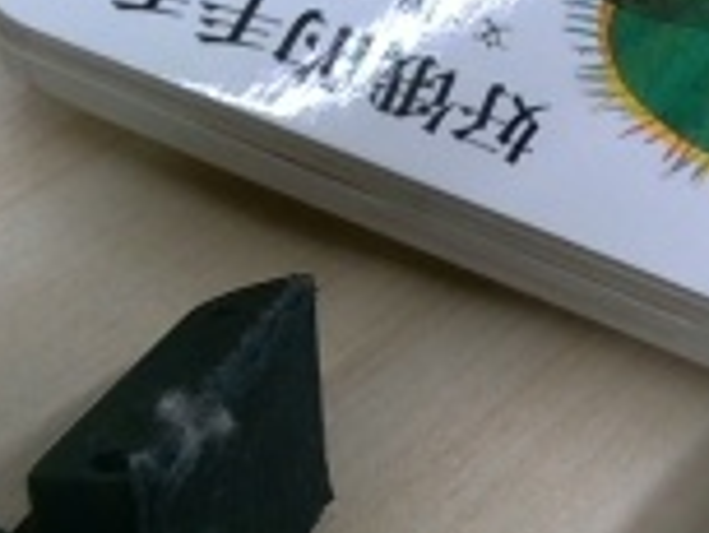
In this picture, how far from the camera is pixel (428, 521)? A rough figure will do.
Estimated at 11 centimeters.
Would you say pixel (479, 373) sits under 5 centimeters away from the camera?
no
How far off is pixel (81, 210) from whoever took this picture? A rough figure will do.
12 centimeters.
What's the 3D distance pixel (461, 363) to pixel (81, 210)? A rough figure will do.
About 4 centimeters.
How far away does pixel (461, 363) sit from the point where this was shot? A rough figure will do.
Estimated at 11 centimeters.
